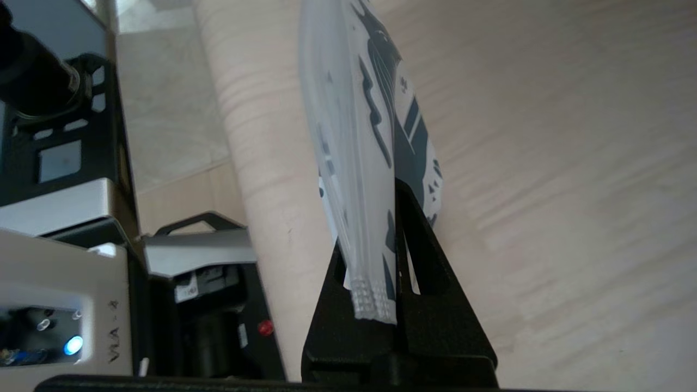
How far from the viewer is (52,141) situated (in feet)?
1.531

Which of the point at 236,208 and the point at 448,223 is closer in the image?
the point at 448,223

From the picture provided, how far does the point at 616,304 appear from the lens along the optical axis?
17.3 cm

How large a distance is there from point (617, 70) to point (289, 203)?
22.5 centimetres

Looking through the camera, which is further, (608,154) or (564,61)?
(564,61)

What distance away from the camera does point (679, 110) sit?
8.15 inches

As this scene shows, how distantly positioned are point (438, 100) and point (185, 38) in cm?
154.2

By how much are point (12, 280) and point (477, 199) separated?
1.143 feet

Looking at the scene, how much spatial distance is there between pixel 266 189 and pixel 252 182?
1.4 cm

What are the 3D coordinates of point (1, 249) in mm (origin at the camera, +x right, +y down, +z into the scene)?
(-268, 40, 267)

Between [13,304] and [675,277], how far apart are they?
46.4 cm

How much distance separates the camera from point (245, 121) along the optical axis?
0.254m

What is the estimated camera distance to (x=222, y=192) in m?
1.138

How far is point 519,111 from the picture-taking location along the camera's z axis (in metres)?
0.220

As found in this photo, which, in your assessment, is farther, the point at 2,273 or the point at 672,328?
the point at 2,273

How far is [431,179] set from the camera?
5.91 inches

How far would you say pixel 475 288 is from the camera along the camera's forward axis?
0.185 meters

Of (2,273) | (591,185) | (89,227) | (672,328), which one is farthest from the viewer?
(89,227)

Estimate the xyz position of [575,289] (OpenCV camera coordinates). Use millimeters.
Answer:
(115, 48, 178)

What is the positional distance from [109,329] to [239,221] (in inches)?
29.13

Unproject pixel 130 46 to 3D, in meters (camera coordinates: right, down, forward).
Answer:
(-0.944, -0.645, 1.487)

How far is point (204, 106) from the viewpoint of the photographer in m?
1.289

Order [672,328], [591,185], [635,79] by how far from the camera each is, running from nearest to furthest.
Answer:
[672,328], [591,185], [635,79]
